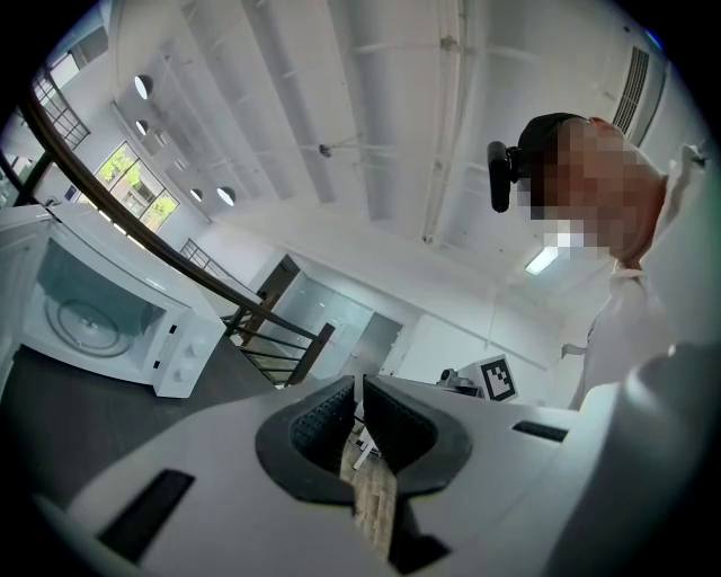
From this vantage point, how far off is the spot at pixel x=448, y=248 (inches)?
117
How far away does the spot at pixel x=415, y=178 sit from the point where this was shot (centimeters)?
238
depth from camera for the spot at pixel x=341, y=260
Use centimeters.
325
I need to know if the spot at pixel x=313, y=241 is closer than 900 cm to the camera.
Yes
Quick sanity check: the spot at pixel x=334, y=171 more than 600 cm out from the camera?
No
